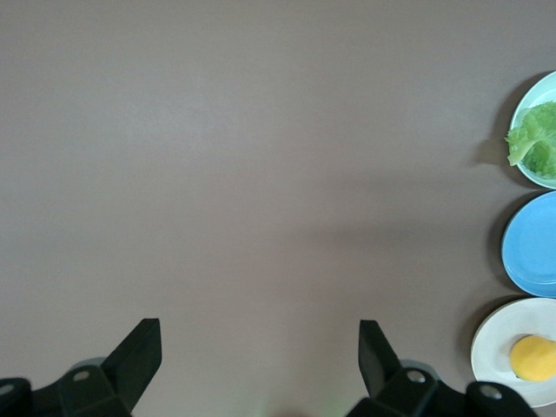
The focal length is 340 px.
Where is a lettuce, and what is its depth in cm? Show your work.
Location: (532, 141)
Edge pixels: (530, 109), (530, 170)
Size in the image = 170 - 109 = 61 px
True size ≈ 10.3 cm
Distance from the camera = focal length · true size / size in the image = 340 · 10.3 / 61 = 57.4 cm
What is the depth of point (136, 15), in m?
0.552
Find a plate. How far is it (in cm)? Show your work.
Location: (530, 234)
Edge pixels: (528, 202), (528, 292)
Size in the image = 292 - 202 = 90 px
True size ≈ 16.8 cm
Distance from the camera = focal length · true size / size in the image = 340 · 16.8 / 90 = 63.5 cm
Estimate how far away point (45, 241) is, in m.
0.634
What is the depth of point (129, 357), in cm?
12.1
